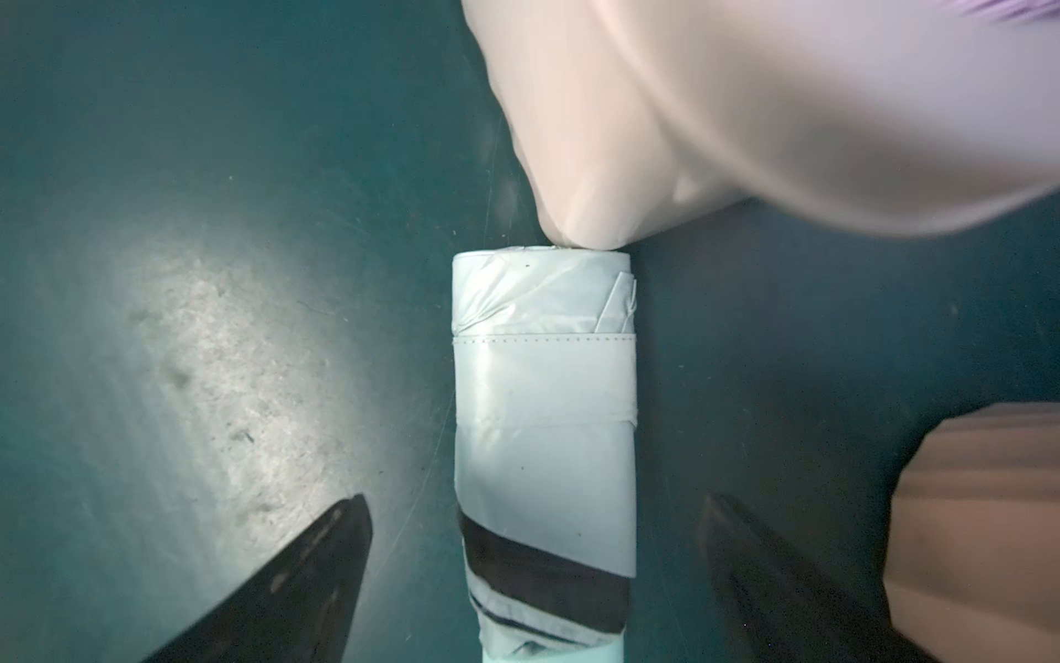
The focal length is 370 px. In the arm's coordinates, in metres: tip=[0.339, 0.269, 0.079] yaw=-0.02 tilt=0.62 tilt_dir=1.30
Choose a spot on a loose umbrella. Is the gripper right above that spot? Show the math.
Loose umbrella: pixel (544, 402)
Spot straight below the gripper: (515, 486)
Offset right in the image ≈ 0.010 m
Offset up in the image ≈ 0.026 m
Image right, in the arm's axes = (cos(yaw), sin(yaw)) = (cos(-0.02), sin(-0.02)) = (1.000, -0.020)
Image up, in the arm's axes = (-sin(yaw), cos(yaw)) = (0.020, 1.000)
Move = offset right × image right + offset up × image up = 0.010 × (1.000, -0.020) + 0.026 × (0.020, 1.000) = (0.011, 0.026) m
New position = tip + move = (0.339, 0.269) + (0.011, 0.026) = (0.350, 0.295) m
Length of the move = √(0.011² + 0.026²) = 0.028 m
Lined up (within 0.02 m)? 0.028 ≥ 0.02, so no
